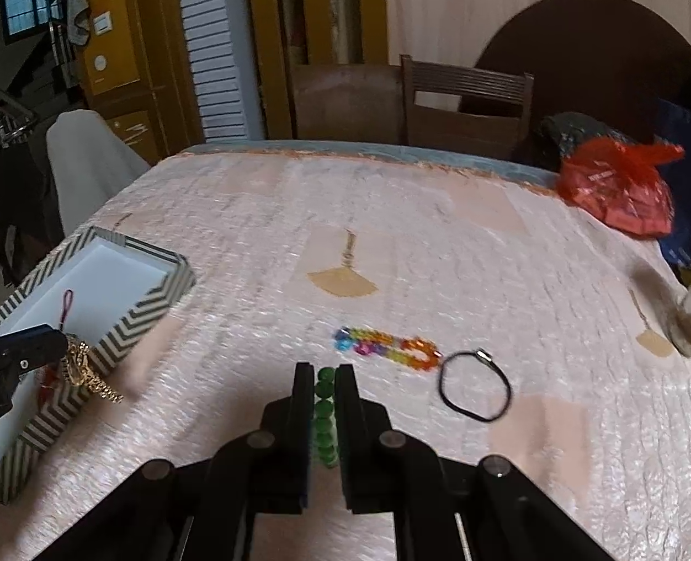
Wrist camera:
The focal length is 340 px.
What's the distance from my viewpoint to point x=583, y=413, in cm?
22.2
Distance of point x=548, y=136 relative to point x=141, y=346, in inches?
36.0
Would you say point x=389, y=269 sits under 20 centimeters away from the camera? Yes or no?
No.
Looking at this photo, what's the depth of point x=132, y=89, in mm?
928
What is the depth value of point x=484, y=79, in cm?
77.0
